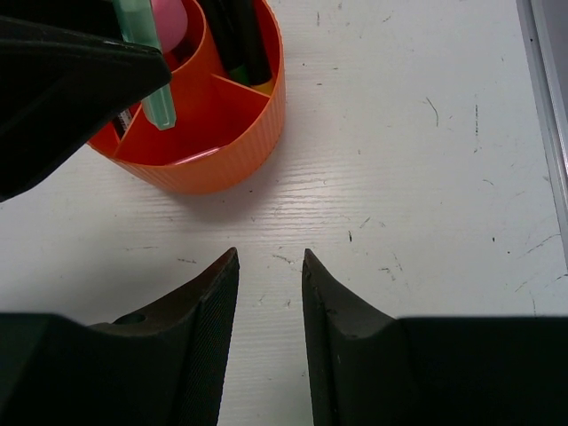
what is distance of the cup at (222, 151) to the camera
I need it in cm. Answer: 20.6
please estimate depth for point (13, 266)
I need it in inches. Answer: 11.7
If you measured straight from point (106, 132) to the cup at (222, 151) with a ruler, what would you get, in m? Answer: 0.102
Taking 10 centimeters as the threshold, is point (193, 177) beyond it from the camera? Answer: yes
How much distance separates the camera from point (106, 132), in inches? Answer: 9.8
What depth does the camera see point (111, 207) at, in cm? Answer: 30.3
